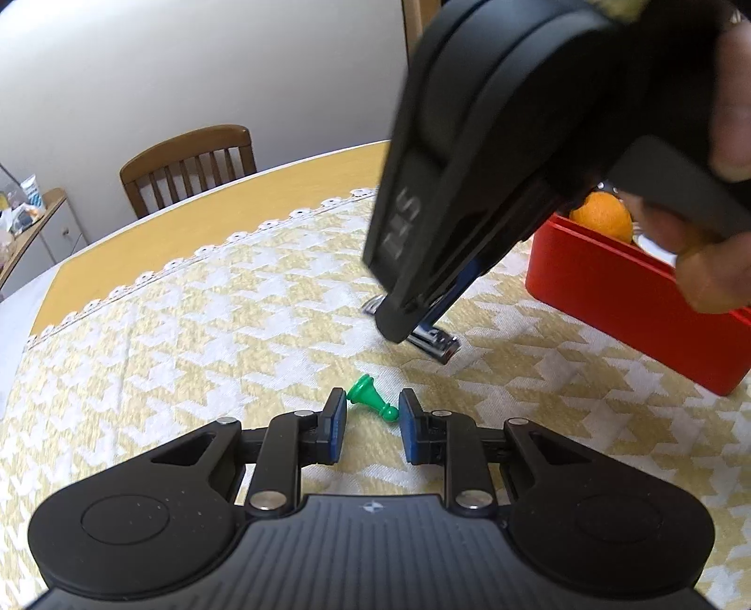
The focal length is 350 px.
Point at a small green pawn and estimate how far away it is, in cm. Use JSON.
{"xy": [372, 397], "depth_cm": 16.7}
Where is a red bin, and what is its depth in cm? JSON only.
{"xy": [624, 300], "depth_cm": 17.1}
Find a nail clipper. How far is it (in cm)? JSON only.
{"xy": [433, 339], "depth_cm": 15.5}
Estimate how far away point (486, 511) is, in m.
0.057
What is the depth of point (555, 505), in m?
0.052
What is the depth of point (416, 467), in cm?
15.0
